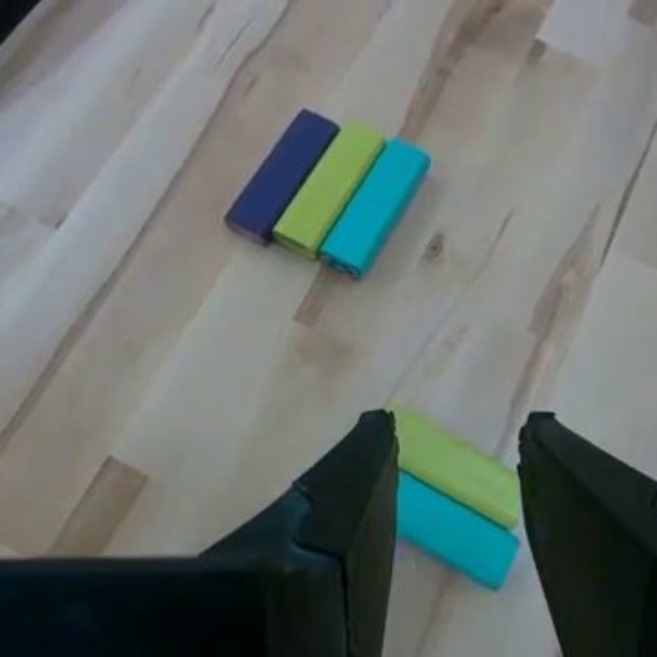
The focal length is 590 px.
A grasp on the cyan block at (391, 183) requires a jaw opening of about 2.7 cm.
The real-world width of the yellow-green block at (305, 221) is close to 2.4 cm.
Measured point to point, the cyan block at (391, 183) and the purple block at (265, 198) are 6.5 cm apart.
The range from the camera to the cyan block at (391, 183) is 30.5 cm.
